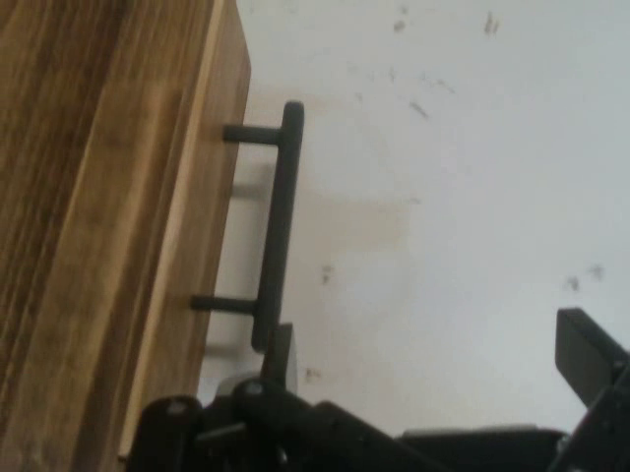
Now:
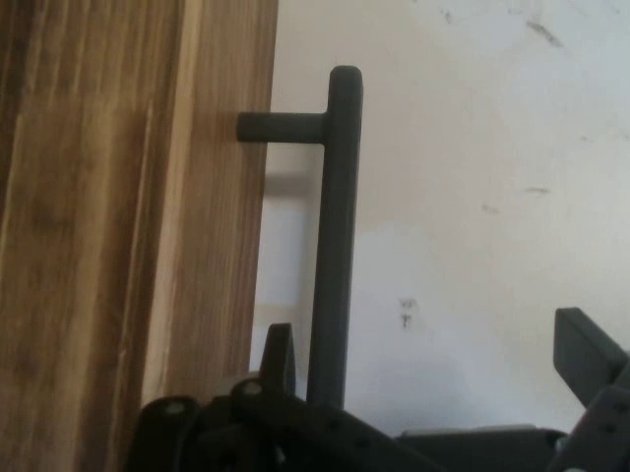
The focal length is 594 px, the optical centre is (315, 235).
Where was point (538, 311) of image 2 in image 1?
[414, 275]
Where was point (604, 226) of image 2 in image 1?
[456, 224]
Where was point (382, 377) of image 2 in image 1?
[307, 317]
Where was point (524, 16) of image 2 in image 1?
[407, 99]
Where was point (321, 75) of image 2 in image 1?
[276, 123]
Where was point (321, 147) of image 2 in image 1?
[273, 167]
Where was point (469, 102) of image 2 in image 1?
[372, 146]
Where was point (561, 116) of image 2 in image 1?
[429, 158]
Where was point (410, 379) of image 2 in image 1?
[327, 318]
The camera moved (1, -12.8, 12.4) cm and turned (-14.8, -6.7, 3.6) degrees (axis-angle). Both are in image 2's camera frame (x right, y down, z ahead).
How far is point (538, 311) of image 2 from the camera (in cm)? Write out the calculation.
In image 1: (414, 275)
Lens distortion: small
Corrected for the turn = (414, 275) rotated by (14.8, 6.7, -3.6) degrees = (487, 110)
Shift in y = 110 - 311 = -201 px
Pixels from centre = 110 - 235 = -125 px
Depth = (focal length × move down - pixels from centre × move ahead) / shift = (594 × (-12.8) - (-125) × 12.4) / (-201) = (-7603.2 - (-1550)) / (-201) = -6053.2 / (-201) = 30.1 cm
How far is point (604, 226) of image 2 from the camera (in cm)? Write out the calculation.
In image 1: (456, 224)
Lens distortion: small
Corrected for the turn = (456, 224) rotated by (14.8, 6.7, -3.6) degrees = (534, 51)
Shift in y = 51 - 226 = -175 px
Pixels from centre = 51 - 235 = -184 px
Depth = (focal length × move down - pixels from centre × move ahead) / shift = (594 × (-12.8) - (-184) × 12.4) / (-175) = (-7603.2 - (-2281.6)) / (-175) = -5321.6 / (-175) = 30.4 cm
